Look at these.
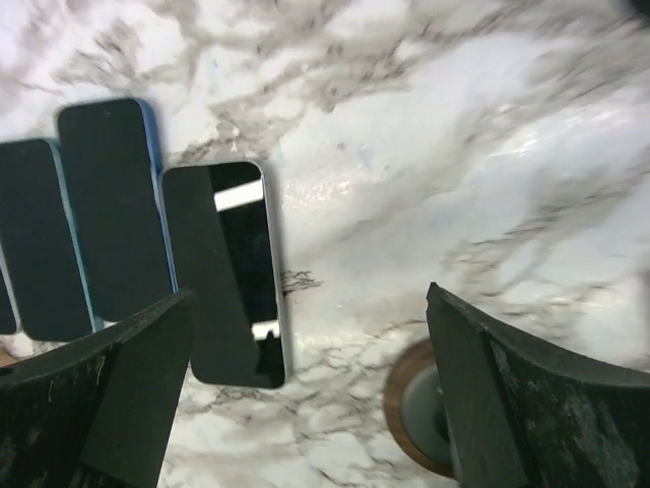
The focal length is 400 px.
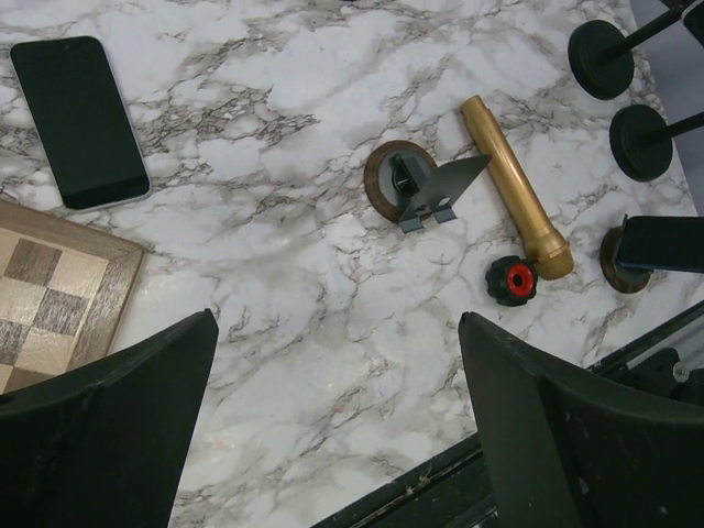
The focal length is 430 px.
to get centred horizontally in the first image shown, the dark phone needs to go right.
